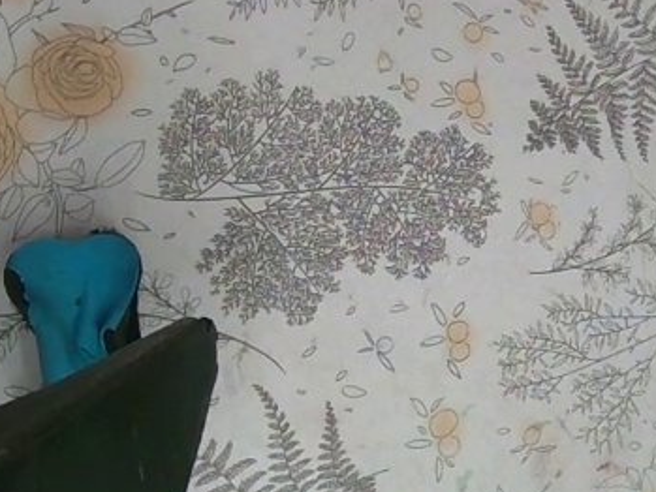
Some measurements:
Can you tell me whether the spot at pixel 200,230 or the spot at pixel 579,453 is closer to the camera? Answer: The spot at pixel 200,230.
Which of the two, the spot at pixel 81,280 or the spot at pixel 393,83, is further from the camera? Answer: The spot at pixel 393,83.
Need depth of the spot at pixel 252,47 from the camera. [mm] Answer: 289 millimeters.
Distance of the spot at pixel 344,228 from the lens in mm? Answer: 303 millimeters.
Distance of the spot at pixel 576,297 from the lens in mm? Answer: 336 millimeters.
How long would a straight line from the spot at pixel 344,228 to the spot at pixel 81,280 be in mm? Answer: 93 millimeters.
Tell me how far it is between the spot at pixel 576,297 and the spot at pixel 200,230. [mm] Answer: 159 millimeters.
